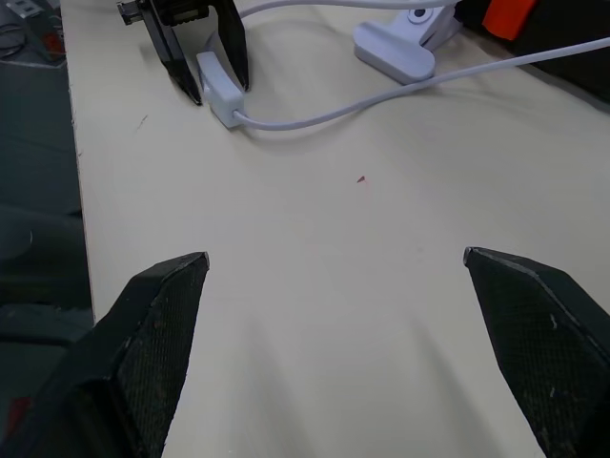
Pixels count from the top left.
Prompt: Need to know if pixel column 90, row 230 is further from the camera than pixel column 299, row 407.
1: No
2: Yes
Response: 2: Yes

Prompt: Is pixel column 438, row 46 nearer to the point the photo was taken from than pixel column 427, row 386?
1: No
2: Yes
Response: 1: No

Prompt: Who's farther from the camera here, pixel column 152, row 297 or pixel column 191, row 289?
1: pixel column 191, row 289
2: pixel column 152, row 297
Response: 1: pixel column 191, row 289

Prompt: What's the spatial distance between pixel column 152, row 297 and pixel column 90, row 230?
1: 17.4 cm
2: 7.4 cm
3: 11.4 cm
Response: 1: 17.4 cm

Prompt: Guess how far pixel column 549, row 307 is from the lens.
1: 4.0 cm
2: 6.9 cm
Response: 2: 6.9 cm

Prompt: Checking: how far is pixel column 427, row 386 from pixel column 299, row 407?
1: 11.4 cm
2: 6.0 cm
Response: 2: 6.0 cm

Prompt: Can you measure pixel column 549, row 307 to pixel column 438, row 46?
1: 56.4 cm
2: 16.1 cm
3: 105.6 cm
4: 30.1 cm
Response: 4: 30.1 cm

